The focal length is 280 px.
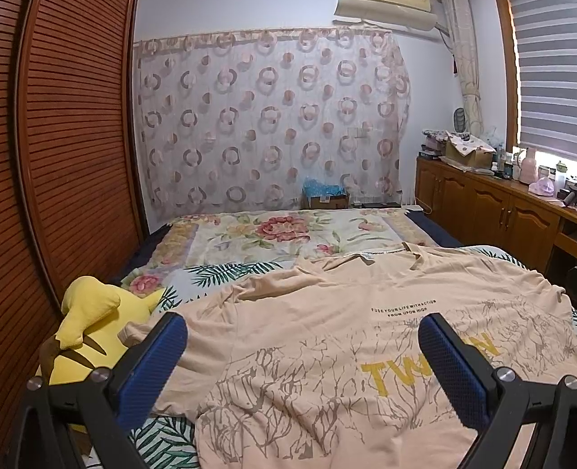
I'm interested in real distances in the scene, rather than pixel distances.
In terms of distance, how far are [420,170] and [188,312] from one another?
2241 millimetres

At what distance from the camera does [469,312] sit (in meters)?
0.31

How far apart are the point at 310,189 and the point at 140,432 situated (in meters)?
1.99

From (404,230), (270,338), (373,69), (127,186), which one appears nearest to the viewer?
(270,338)

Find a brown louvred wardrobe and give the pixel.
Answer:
(37, 160)

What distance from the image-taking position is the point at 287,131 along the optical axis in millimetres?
1981

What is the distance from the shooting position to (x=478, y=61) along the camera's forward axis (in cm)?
148.0

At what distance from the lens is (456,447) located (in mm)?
145

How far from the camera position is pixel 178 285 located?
415mm

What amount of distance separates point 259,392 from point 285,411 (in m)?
0.03

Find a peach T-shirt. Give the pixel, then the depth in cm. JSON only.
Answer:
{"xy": [315, 340], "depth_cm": 29.7}

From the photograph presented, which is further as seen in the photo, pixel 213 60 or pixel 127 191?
pixel 213 60

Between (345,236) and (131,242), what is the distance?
0.98 meters

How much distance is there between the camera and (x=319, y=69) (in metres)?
1.81

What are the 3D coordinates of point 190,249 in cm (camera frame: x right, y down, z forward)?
(-40.3, 6.1, 109.1)

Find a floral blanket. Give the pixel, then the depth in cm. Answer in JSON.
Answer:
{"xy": [279, 232], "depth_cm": 129.1}

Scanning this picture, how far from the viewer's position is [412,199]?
2239 millimetres

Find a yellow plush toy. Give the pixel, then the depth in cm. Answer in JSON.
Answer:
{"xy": [85, 322], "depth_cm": 39.9}

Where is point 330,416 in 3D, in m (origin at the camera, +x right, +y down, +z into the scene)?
(0.034, 0.154, 0.196)

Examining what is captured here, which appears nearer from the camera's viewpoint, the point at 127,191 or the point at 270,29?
the point at 127,191

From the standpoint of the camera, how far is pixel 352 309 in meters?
0.34
